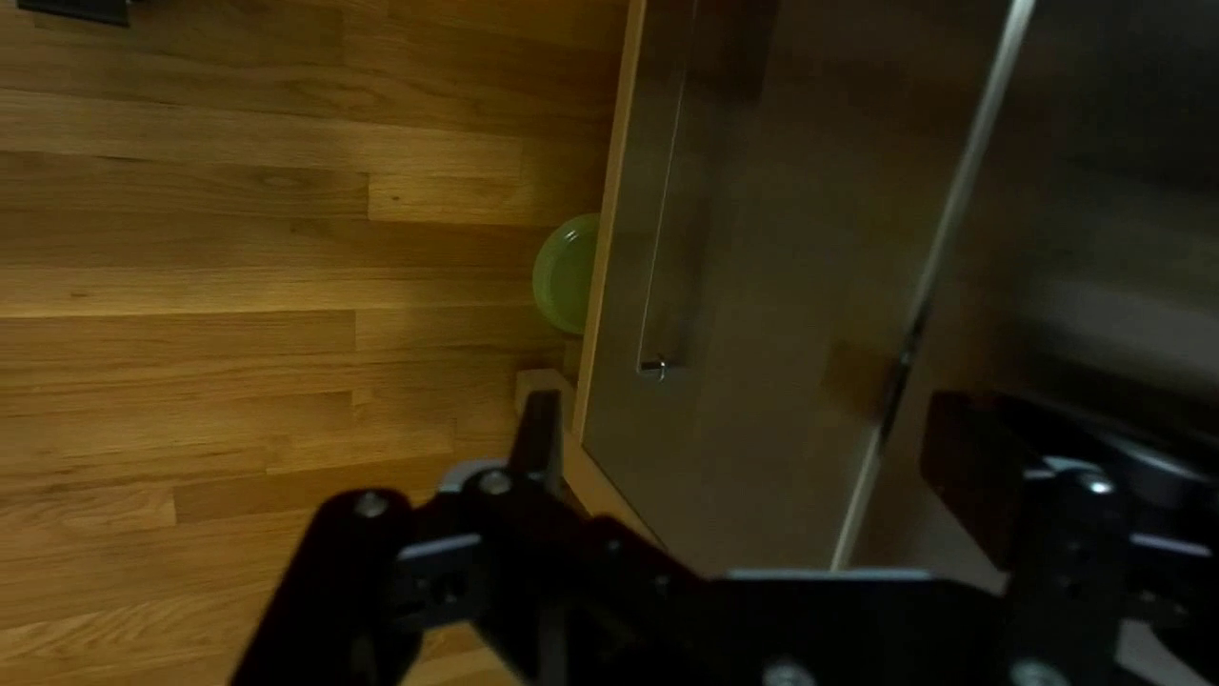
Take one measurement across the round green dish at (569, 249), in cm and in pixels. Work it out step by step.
Physical span ≈ 15.1 cm
Edge pixels: (555, 325), (569, 220)
Apparent span = √((569 - 555)² + (325 - 220)²) = 106 px
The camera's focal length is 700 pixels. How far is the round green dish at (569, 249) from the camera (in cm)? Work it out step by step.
Depth = focal length × physical span / apparent span = 700 × 15.1 / 106 = 99.7 cm
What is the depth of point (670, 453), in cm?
64.7
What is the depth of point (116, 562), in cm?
85.6
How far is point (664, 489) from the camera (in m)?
0.66
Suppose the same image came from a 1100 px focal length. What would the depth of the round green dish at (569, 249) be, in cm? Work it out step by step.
Depth = focal length × physical span / apparent span = 1100 × 15.1 / 106 = 156.7 cm
